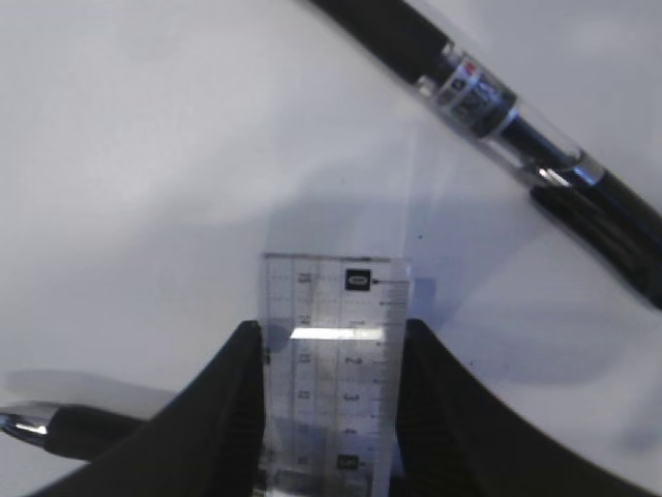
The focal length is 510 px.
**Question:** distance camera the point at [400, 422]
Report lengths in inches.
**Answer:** About 4.3 inches

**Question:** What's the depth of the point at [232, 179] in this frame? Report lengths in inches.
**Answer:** About 4.6 inches

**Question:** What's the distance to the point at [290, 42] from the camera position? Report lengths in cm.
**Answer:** About 10.8 centimetres

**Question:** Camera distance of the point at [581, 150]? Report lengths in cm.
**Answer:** About 10.9 centimetres

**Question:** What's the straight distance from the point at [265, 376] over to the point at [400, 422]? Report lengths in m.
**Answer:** About 0.031 metres

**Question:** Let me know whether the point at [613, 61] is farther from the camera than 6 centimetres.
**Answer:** Yes

